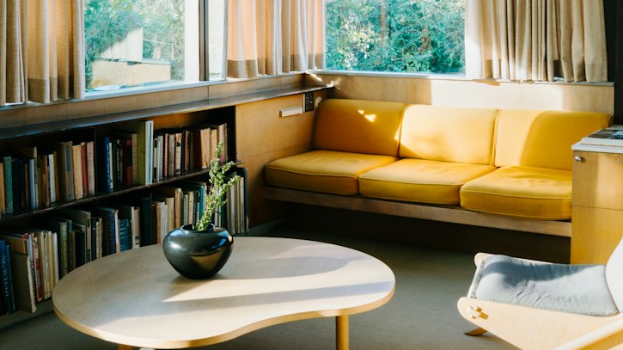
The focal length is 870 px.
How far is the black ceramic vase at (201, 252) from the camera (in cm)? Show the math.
Edge pixels: (162, 247), (232, 247)
True size ≈ 27.5 cm
Size in the image = 232 - 162 = 70 px
Distance from the camera = focal length × true size / size in the image = 870 × 27.5 / 70 = 341.8 cm
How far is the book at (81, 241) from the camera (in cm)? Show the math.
Edge pixels: (73, 209), (85, 263)
True size ≈ 26.8 cm
Size in the image = √((85 - 73)² + (263 - 209)²) = 55 px
Distance from the camera = focal length × true size / size in the image = 870 × 26.8 / 55 = 423.9 cm
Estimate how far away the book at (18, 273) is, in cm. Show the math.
Edge pixels: (16, 233), (29, 312)
True size ≈ 36.2 cm
Size in the image = √((29 - 16)² + (312 - 233)²) = 80 px
Distance from the camera = focal length × true size / size in the image = 870 × 36.2 / 80 = 393.7 cm
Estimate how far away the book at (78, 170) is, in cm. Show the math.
Edge pixels: (79, 144), (79, 198)
True size ≈ 26.3 cm
Size in the image = 198 - 144 = 54 px
Distance from the camera = focal length × true size / size in the image = 870 × 26.3 / 54 = 423.7 cm
